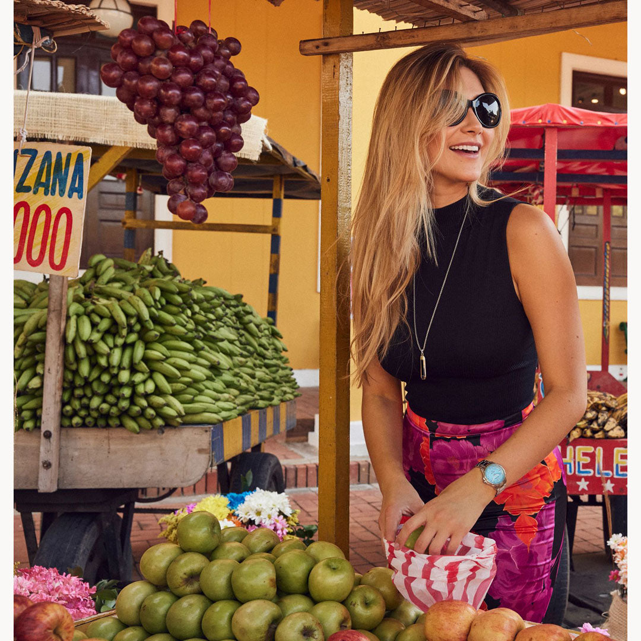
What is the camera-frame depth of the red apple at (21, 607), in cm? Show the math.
Edge pixels: (13, 594), (13, 622)
True size parallel to the image plane ≈ 4.3 cm
Size in pixels = 622 - 594 = 28 px
Focal length ≈ 710 px
Depth = focal length · true size / size in pixels = 710 · 4.3 / 28 = 109.0 cm
